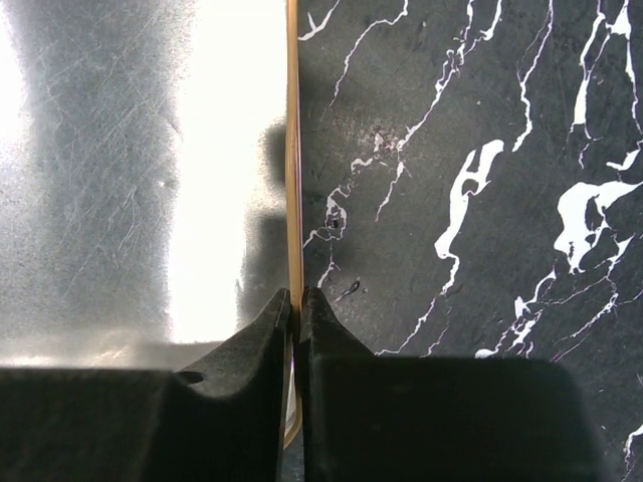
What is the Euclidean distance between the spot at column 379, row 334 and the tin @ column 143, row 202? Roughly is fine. approximately 11cm
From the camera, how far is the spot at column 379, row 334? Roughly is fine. approximately 19cm
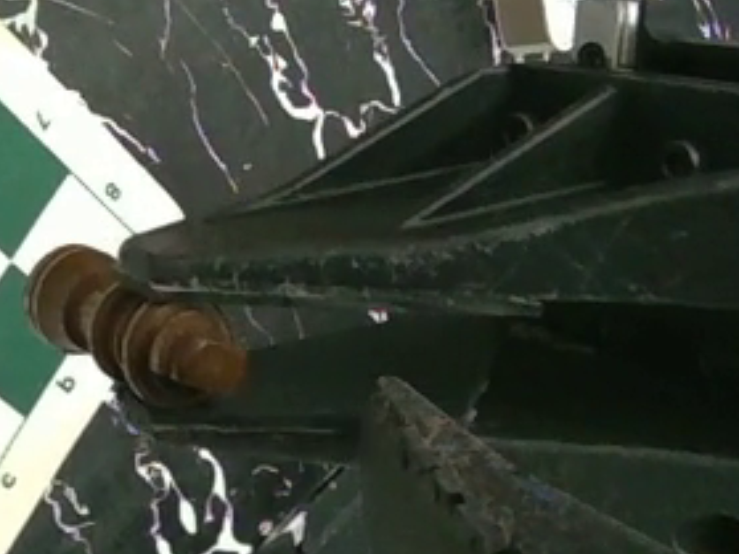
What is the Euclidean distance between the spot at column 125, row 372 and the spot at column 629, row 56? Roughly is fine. approximately 10cm
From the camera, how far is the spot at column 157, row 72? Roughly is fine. approximately 40cm
